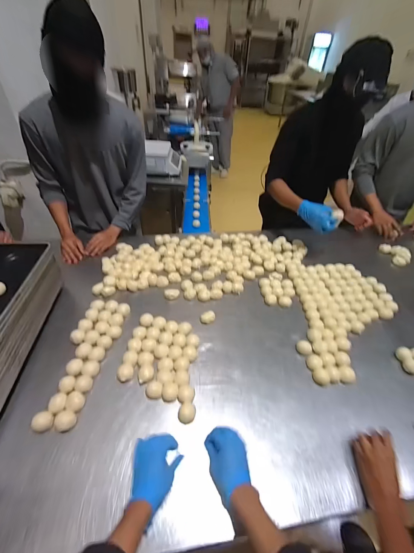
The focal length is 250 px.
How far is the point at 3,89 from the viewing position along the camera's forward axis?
1.261 m

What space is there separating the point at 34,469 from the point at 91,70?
1158 millimetres

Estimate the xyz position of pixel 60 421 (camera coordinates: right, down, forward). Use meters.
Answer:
(-0.349, 0.344, 0.590)

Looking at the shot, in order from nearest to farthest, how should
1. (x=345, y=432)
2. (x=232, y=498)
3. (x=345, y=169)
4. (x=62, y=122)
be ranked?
(x=232, y=498), (x=345, y=432), (x=62, y=122), (x=345, y=169)

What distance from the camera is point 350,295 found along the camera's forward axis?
3.064 ft

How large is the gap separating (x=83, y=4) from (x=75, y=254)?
2.599 feet

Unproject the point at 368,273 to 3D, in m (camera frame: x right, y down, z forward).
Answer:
(0.756, -0.015, 1.163)

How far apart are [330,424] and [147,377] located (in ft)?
1.590

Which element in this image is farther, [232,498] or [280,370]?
[280,370]

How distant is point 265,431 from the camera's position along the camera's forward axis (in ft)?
2.001

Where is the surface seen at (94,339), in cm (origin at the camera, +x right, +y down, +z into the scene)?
(-34.4, 19.3, 75.9)

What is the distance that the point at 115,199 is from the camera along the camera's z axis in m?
1.144

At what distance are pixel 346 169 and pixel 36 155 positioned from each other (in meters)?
1.531

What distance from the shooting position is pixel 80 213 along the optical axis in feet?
3.784

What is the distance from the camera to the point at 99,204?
114.2 cm

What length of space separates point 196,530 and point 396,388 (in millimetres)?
645

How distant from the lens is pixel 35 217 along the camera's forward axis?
1.809 m

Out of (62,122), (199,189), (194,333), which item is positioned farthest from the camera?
(199,189)

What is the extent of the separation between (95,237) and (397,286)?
4.308 ft

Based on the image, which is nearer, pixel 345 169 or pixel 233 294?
pixel 233 294

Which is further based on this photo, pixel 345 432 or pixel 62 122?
pixel 62 122

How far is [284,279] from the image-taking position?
0.988m

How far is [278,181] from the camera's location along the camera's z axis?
111.2cm
